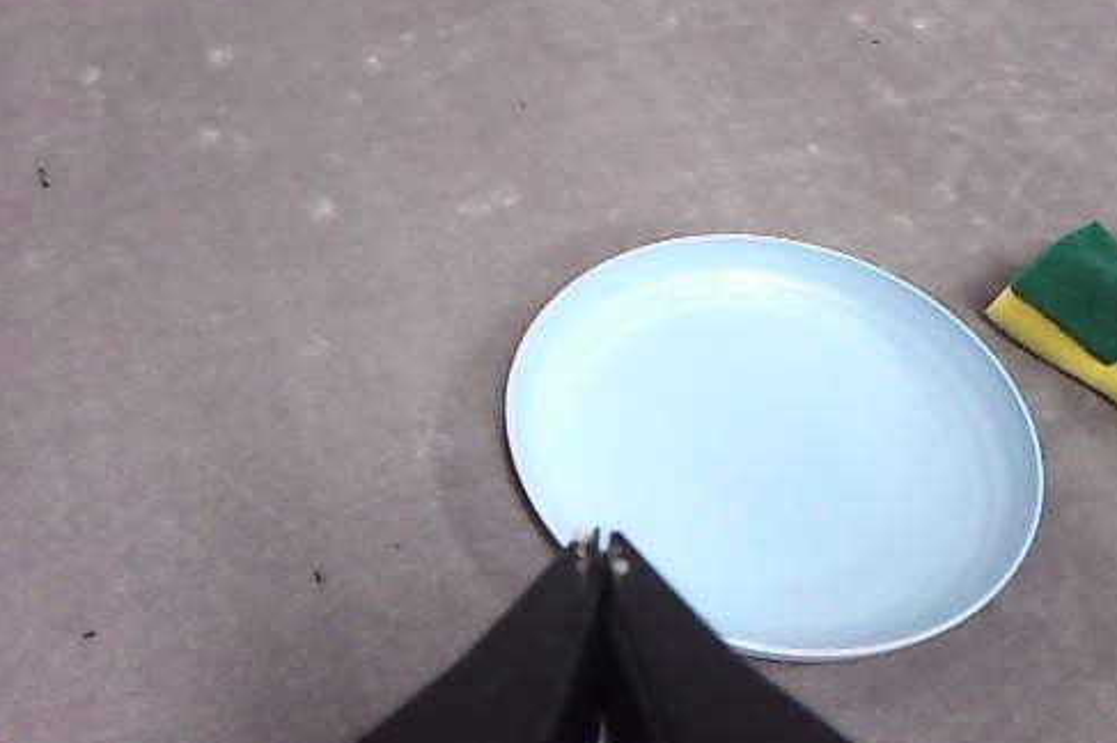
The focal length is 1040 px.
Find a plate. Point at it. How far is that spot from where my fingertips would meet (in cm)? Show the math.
Where the fingertips would meet: pixel (599, 567), depth ≈ 13.3 cm
Plate: pixel (758, 407), depth ≈ 42.5 cm
Ahead = object depth - fingertip depth = 42.5 - 13.3 = 29.2 cm
Right of the fingertips ≈ 6.5 cm
Down from the fingertips ≈ -0.6 cm
Straight-line distance = sqrt(ahead^2 + right^2 + down^2) = sqrt(29.2^2 + 6.5^2 + (-0.6)^2) = 29.9 cm
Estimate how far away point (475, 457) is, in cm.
40.3
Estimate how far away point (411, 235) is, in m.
0.487
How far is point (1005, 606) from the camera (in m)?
0.377
